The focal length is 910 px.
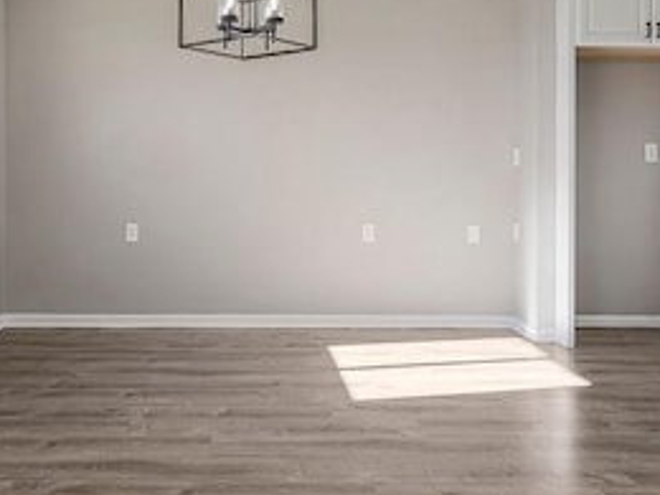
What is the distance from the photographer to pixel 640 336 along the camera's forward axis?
6126 mm

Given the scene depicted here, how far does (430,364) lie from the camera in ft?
16.9

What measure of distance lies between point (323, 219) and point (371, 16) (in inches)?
56.3

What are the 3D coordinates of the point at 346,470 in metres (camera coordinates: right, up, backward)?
(0.05, -0.78, -3.32)

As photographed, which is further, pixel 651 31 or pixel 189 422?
pixel 651 31

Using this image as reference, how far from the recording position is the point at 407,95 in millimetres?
6204

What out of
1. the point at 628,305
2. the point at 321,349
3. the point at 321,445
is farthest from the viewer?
the point at 628,305

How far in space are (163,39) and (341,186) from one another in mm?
1586

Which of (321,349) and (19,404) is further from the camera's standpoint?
(321,349)

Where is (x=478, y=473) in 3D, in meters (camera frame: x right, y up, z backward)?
(0.51, -0.78, -3.35)

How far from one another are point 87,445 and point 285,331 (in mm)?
2627

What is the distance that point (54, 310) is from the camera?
6134mm

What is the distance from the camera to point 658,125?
6.42m

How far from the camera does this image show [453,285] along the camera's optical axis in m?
6.34

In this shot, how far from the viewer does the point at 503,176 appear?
6.29 meters

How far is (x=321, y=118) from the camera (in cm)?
618

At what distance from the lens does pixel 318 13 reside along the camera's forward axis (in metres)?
6.09

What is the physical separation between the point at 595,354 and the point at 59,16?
13.3ft

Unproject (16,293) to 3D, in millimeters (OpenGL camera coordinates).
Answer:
(-2163, -315, -6106)

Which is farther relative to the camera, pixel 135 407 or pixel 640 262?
pixel 640 262

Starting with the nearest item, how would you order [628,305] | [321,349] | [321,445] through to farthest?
1. [321,445]
2. [321,349]
3. [628,305]

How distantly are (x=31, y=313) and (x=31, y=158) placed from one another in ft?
3.49

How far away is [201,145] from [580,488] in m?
3.69
